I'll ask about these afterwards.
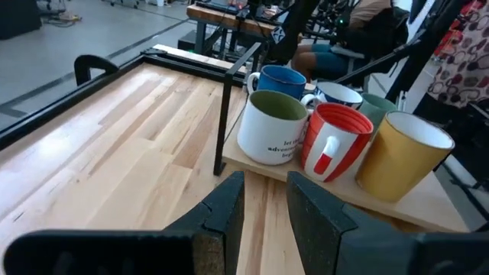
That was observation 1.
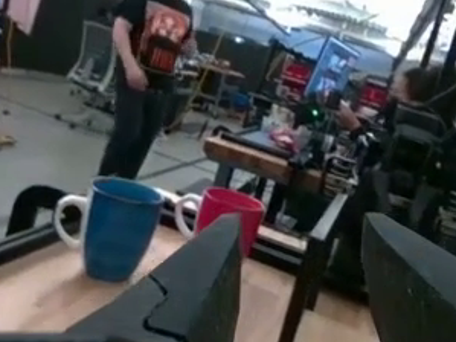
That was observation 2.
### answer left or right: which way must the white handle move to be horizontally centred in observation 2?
Right

